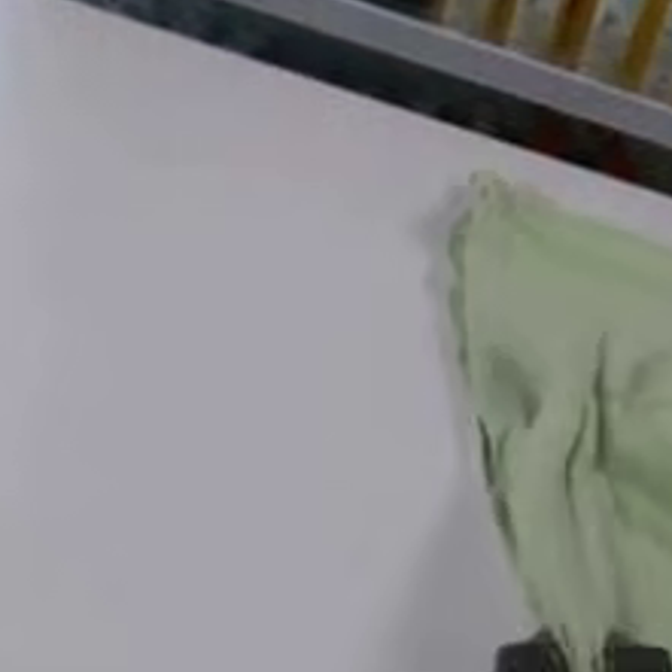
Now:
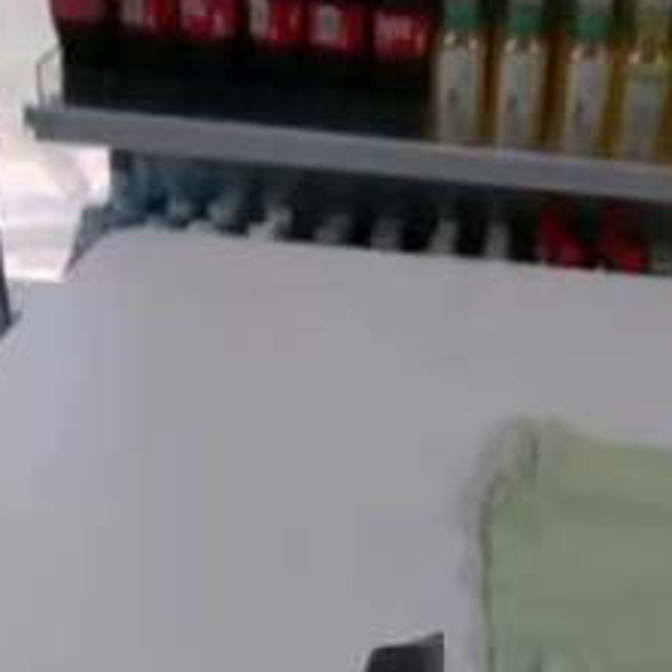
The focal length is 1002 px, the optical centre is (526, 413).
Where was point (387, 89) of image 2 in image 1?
out of view
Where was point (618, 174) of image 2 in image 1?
[636, 107]
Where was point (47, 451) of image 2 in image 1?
out of view
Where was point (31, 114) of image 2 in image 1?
out of view
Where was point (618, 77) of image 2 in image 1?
out of view
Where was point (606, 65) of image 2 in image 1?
out of view
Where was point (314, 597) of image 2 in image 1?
[210, 548]
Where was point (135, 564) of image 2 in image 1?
out of view
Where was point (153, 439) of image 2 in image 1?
out of view
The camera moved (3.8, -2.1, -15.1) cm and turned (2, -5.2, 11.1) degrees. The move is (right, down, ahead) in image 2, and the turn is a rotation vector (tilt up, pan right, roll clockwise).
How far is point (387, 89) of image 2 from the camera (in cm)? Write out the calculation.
Match in image 1: out of view, so can't triangulate
Estimated depth ≈ 112.9 cm
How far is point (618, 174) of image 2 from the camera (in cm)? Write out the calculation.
Match in image 1: (636, 107)
Lens distortion: small
Corrected for the turn = (636, 107) rotated by (-2, 5.2, -11.1) degrees = (669, 117)
Disparity in y = 117 − 174 = -57 px
Pixels from centre = 117 − 413 = -296 px
Depth = (focal length × move down − pixels from centre × move ahead) ÷ disparity = (1002 × (-2.1) − (-296) × (-15.1)) ÷ (-57) = (-2104.2 − 4469.6) ÷ (-57) = -6573.8 ÷ (-57) = 115.3 cm
